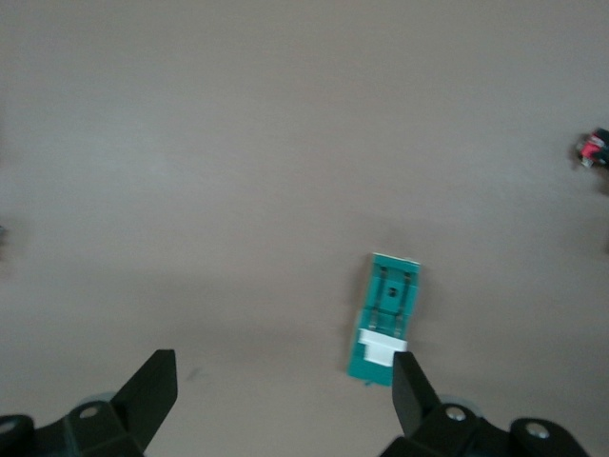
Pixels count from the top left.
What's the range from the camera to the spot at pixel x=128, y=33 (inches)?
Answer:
roughly 16.3in
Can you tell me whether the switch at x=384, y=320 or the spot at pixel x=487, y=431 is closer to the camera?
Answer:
the spot at pixel x=487, y=431
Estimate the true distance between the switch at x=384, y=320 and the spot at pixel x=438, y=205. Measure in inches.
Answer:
roughly 5.0in
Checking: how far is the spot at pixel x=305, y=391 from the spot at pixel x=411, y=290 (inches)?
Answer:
roughly 6.1in
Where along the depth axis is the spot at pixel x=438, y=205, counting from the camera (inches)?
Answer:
roughly 14.4in
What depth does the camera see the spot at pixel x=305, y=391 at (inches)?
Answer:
roughly 14.9in
